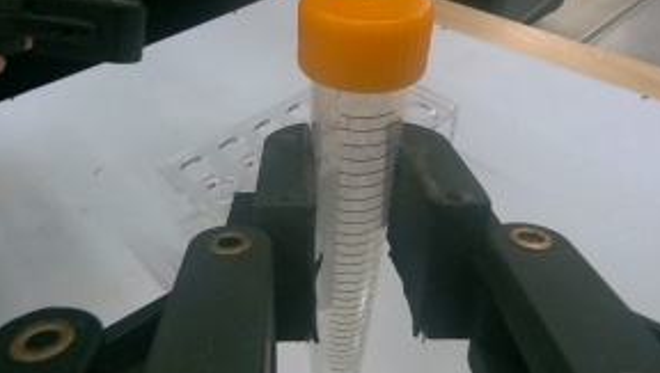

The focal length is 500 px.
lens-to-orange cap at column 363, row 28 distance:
6.9 cm.
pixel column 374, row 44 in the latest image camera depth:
7.1 cm.
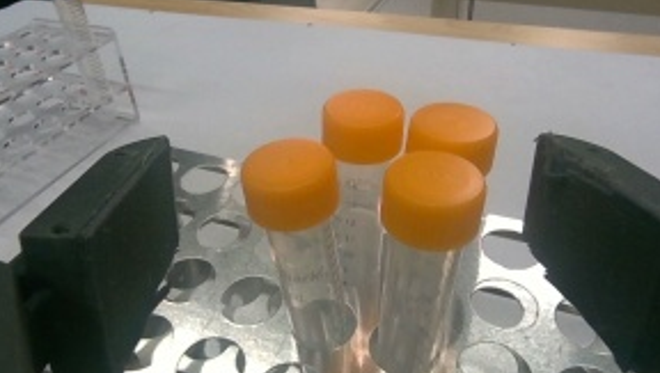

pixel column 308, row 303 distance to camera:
12.5 cm.
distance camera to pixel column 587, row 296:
8.8 cm.
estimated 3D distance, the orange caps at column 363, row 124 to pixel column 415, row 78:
31.0 cm.
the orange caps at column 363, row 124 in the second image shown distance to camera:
12.0 cm.
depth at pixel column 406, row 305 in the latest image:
11.7 cm.
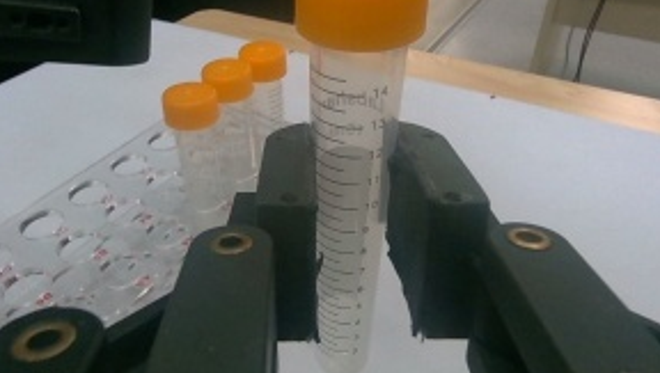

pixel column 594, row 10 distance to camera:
137.4 cm.
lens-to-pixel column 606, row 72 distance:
196.8 cm.
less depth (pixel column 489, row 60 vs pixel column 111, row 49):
Pixel column 111, row 49.
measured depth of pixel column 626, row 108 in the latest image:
44.9 cm.
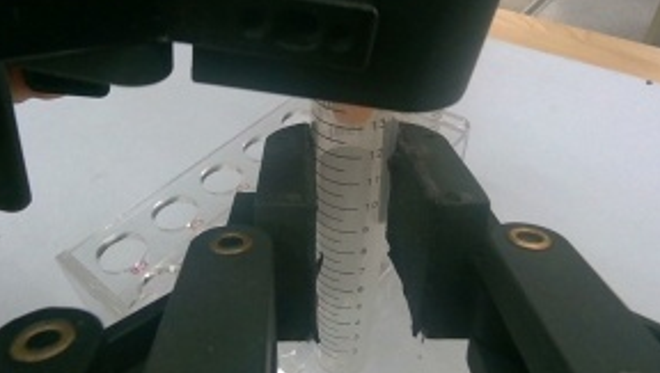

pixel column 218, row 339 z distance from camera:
6.3 cm.
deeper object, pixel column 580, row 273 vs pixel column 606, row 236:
Pixel column 606, row 236.
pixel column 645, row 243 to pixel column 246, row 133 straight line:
21.0 cm.
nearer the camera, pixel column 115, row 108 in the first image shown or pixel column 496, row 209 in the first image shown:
Pixel column 496, row 209 in the first image shown.
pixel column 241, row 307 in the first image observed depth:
5.9 cm.
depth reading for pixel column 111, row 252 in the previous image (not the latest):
19.5 cm.
